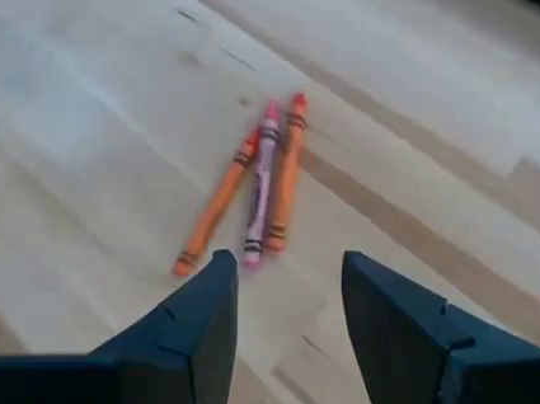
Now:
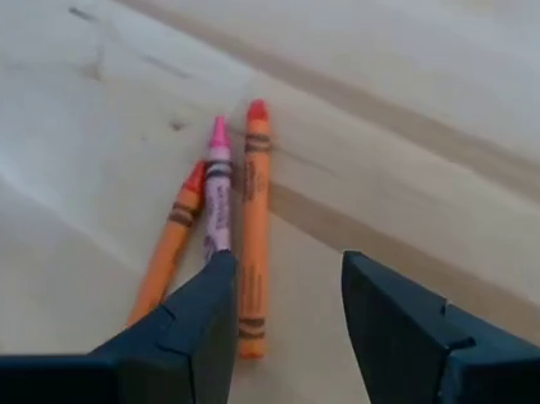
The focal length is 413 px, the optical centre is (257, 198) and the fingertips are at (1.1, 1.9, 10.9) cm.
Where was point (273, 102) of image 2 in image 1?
[310, 95]
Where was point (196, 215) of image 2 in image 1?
[250, 160]
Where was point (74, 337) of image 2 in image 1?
[151, 241]
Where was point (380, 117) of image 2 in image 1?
[377, 115]
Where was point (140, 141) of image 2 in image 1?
[218, 108]
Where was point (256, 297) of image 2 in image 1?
[280, 213]
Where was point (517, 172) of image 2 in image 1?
[456, 161]
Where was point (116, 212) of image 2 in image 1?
[197, 152]
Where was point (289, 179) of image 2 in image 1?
[313, 147]
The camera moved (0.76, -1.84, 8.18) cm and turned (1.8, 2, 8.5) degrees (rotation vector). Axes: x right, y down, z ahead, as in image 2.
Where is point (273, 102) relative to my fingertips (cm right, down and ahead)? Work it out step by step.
Same point in image 1: (310, 95)
Lens distortion: small
With the camera's turn undone = (310, 95) rotated by (-1.8, -2, -8.5) degrees = (280, 103)
Shift in x = 280 - 273 = 7 px, too small to triangulate
Depth ≈ 15.1 cm
Right of the camera = (x - centre x) * depth / focal length = (273 - 257) * 15.1 / 413 = 0.6 cm
Down from the camera = (y - centre y) * depth / focal length = (102 - 198) * 15.1 / 413 = -3.5 cm
From the fingertips = (right, down, depth) - fingertips = (0.6, -3.5, 15.1) - (1.1, 1.9, 10.9) = (-0.5, -5.4, 4.2) cm
Is that point where the fingertips would close? no
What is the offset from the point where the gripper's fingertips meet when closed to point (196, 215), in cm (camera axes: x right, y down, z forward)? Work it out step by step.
Same point in image 1: (250, 160)
Lens distortion: small
With the camera's turn undone = (250, 160) rotated by (-1.8, -2, -8.5) degrees = (231, 175)
Shift in y = 175 - 215 = -40 px
Pixels from centre = 175 - 198 = -23 px
Depth = (focal length * move down - pixels from centre * move ahead) / shift = (413 * (-1.84) - (-23) * 8.18) / (-40) = (-759.92 - (-188.14)) / (-40) = -571.78 / (-40) = 14.3 cm
Right of the camera = (x - centre x) * depth / focal length = (196 - 257) * 14.3 / 413 = -2.1 cm
Down from the camera = (y - centre y) * depth / focal length = (215 - 198) * 14.3 / 413 = 0.6 cm
From the fingertips = (right, down, depth) - fingertips = (-2.1, 0.6, 14.3) - (1.1, 1.9, 10.9) = (-3.2, -1.3, 3.4) cm
Is that point where the fingertips would close? no
